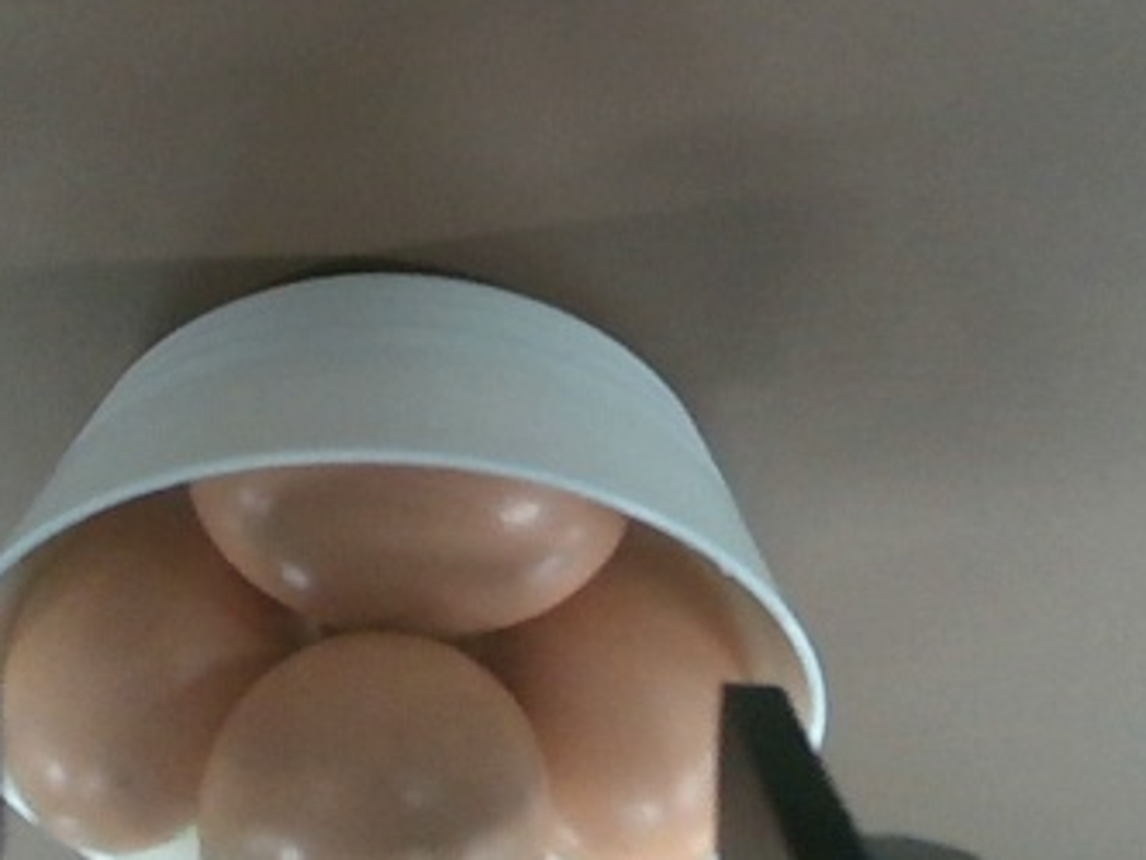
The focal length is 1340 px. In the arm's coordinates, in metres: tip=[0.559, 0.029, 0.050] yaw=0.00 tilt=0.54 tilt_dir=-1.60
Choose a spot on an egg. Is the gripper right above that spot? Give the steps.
Egg: pixel (367, 543)
Going straight down, the gripper lands at: (369, 723)
Offset right in the picture ≈ 0.000 m
Offset up in the picture ≈ 0.019 m
Picture right, in the arm's axes = (cos(yaw), sin(yaw)) = (cos(0.00), sin(0.00)) = (1.000, 0.000)
Picture up, in the arm's axes = (-sin(yaw), cos(yaw)) = (0.000, 1.000)
Move = offset right · picture right + offset up · picture up = 0.000 · (1.000, 0.000) + 0.019 · (0.000, 1.000) = (0.000, 0.019) m
Target = tip + move = (0.559, 0.029) + (0.000, 0.019) = (0.559, 0.048) m
Length of the move = √(0.000² + 0.019²) = 0.019 m
Lined up (within 0.02 m)? 0.019 < 0.02, so yes
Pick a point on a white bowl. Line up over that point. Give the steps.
White bowl: pixel (374, 367)
Going straight down, the gripper lands at: (369, 723)
Offset right in the picture ≈ 0.001 m
Offset up in the picture ≈ 0.037 m
Picture right, in the arm's axes = (cos(yaw), sin(yaw)) = (cos(0.00), sin(0.00)) = (1.000, 0.000)
Picture up, in the arm's axes = (-sin(yaw), cos(yaw)) = (0.000, 1.000)
Move = offset right · picture right + offset up · picture up = 0.001 · (1.000, 0.000) + 0.037 · (0.000, 1.000) = (0.001, 0.037) m
Target = tip + move = (0.559, 0.029) + (0.001, 0.037) = (0.560, 0.066) m
Length of the move = √(0.001² + 0.037²) = 0.037 m
Already lined up (within 0.02 m)? 0.037 ≥ 0.02, so no
